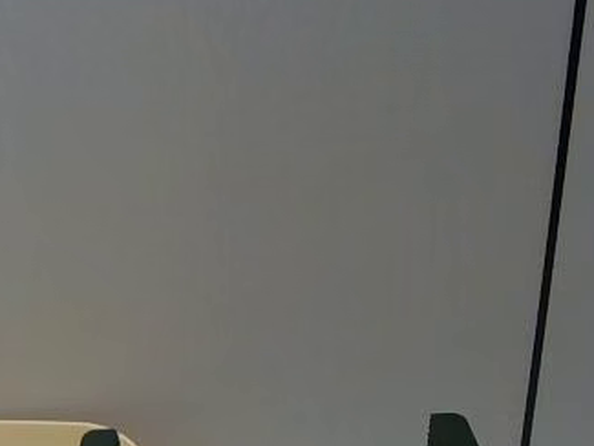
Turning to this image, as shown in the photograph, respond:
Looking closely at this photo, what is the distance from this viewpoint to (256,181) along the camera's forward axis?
32.2 centimetres

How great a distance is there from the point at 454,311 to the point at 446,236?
0.040 meters

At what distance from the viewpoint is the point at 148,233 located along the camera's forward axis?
1.090 ft

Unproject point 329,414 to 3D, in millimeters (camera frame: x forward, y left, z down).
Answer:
(373, -17, 101)

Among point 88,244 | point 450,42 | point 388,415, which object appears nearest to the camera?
point 450,42

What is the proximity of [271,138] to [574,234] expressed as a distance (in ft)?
0.470

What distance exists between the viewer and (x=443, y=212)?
1.072ft

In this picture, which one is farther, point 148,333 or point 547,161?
point 148,333

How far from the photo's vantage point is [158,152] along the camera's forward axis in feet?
1.040

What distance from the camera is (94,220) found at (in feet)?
1.083

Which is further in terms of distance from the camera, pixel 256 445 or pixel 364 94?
pixel 256 445

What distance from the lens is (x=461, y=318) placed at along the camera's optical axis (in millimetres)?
348

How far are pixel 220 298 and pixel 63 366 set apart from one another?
0.309ft

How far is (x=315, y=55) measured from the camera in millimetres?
301

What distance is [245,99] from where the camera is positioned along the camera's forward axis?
0.308m

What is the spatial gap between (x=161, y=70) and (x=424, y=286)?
0.154m

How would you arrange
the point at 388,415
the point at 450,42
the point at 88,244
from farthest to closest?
the point at 388,415
the point at 88,244
the point at 450,42

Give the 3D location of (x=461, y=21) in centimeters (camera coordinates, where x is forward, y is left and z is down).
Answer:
(29.5, -6.5, -7.9)

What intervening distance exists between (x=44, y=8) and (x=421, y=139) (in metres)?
0.164

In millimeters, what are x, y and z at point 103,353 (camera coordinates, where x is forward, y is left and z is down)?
(360, 99, 67)

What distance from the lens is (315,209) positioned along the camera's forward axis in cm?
32.7

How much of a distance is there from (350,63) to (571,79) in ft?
0.297

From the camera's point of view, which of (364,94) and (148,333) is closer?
(364,94)
